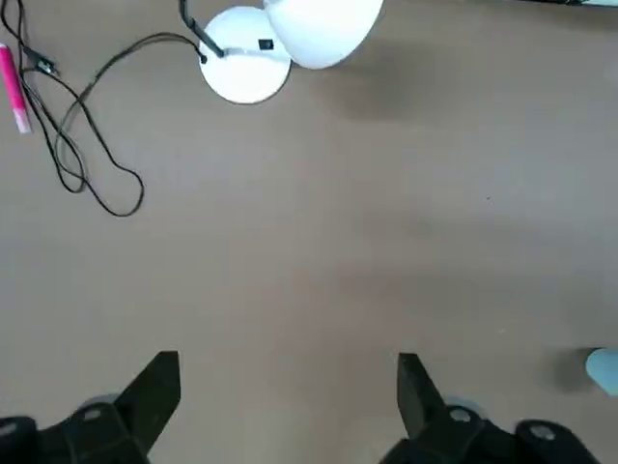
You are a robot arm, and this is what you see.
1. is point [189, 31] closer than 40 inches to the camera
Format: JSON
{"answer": true}
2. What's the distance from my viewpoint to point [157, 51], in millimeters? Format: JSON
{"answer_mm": 570}
